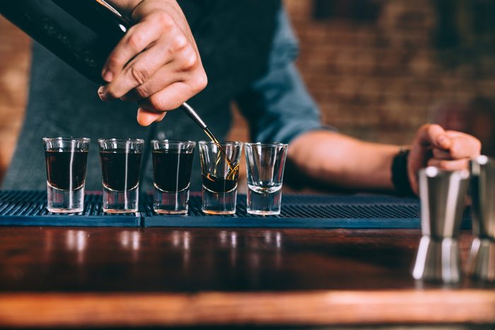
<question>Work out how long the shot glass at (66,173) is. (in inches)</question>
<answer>I'd guess 2.9 inches.</answer>
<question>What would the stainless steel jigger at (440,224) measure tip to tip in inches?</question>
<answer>It's 3.4 inches long.</answer>
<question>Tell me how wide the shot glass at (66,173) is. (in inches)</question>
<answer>1.5 inches, roughly.</answer>
